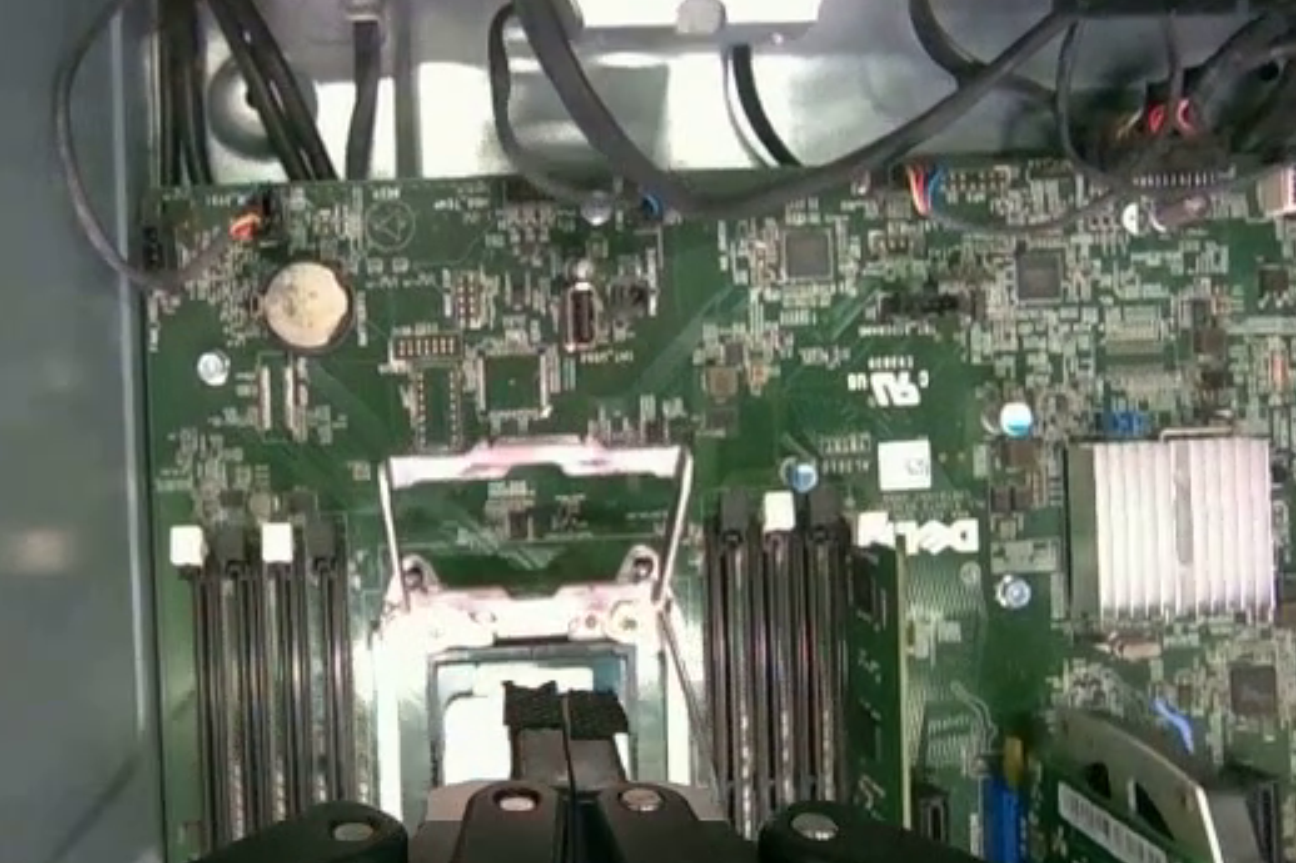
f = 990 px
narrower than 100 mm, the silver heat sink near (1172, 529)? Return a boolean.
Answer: True
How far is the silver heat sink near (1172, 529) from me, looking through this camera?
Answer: Around 9.4 in.
